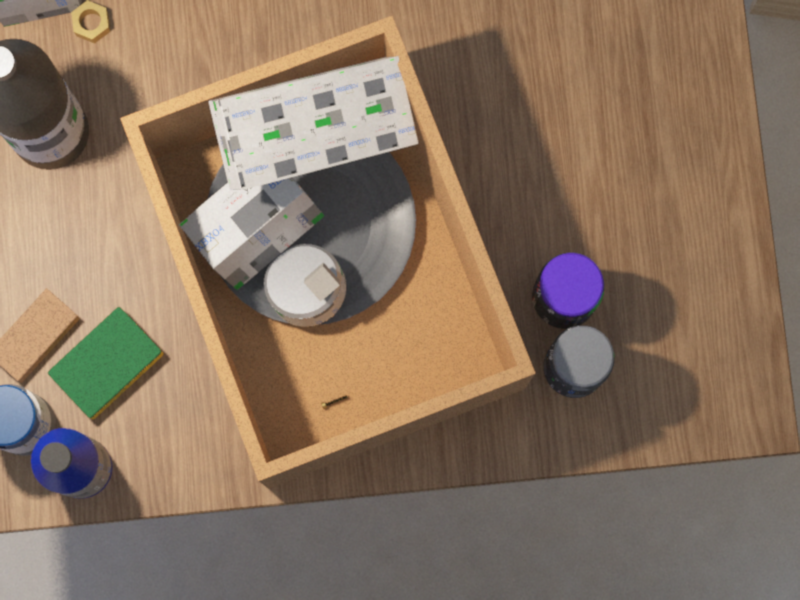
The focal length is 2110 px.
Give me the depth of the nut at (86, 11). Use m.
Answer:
2.35 meters
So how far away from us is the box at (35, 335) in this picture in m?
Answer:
2.29 meters
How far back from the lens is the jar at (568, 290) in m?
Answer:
2.22 meters
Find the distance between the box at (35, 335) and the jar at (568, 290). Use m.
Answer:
0.58 meters
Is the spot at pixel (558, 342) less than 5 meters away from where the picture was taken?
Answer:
yep
